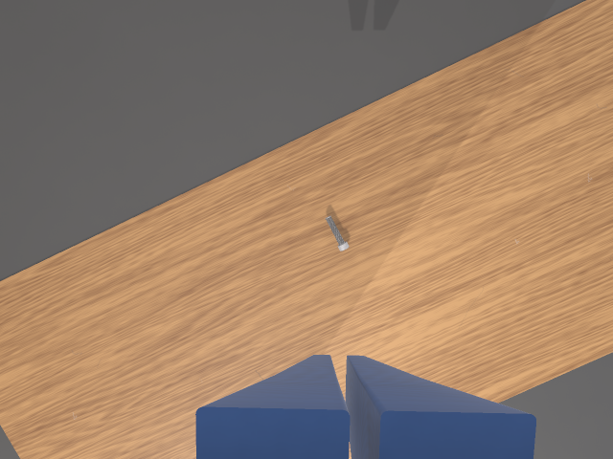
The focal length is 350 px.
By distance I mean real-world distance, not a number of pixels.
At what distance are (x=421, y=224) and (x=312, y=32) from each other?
130mm

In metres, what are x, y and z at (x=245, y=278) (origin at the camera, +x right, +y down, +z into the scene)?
(-0.037, 0.030, 0.213)

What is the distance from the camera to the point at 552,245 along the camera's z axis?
0.213m

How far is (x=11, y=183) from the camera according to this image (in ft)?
0.681

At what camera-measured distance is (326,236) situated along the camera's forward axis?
0.694 feet

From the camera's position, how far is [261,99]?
8.05 inches

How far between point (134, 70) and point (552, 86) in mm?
245

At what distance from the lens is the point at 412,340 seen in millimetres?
218

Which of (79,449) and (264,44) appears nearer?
(264,44)

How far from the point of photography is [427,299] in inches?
8.50

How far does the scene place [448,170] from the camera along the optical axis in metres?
0.209

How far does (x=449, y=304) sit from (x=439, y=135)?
104mm

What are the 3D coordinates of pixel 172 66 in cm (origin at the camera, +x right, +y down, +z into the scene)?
(-7.8, -9.5, 20.2)

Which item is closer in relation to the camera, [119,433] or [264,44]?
[264,44]

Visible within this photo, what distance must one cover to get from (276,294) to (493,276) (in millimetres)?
135

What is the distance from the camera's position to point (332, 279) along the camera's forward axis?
0.214m
